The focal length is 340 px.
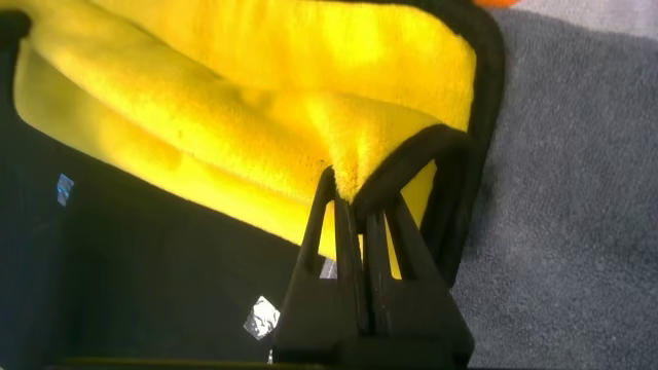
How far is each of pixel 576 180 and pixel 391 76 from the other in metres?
0.091

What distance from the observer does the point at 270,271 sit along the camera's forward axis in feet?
0.671

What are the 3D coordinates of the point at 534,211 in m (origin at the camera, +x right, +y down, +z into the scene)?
(0.091, 0.010, 0.146)

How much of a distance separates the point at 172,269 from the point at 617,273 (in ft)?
0.823

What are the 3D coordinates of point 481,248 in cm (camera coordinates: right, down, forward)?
(7.2, 2.8, 15.4)

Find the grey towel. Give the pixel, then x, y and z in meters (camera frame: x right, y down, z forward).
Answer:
(576, 195), at (0.106, 0.003, 0.140)

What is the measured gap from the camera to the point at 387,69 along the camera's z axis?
0.507 ft

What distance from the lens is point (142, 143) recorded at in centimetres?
19.5

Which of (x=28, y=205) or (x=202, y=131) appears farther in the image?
(x=28, y=205)

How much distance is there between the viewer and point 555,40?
137 mm

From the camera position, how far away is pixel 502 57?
142 mm

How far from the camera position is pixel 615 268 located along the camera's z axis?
13.7 centimetres

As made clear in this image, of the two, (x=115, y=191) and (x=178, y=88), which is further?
(x=115, y=191)

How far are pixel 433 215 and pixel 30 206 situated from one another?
338mm

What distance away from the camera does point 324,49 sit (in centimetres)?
16.5

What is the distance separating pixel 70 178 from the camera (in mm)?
266

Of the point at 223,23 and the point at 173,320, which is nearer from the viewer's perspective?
the point at 223,23

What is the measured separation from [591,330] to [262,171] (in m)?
0.160
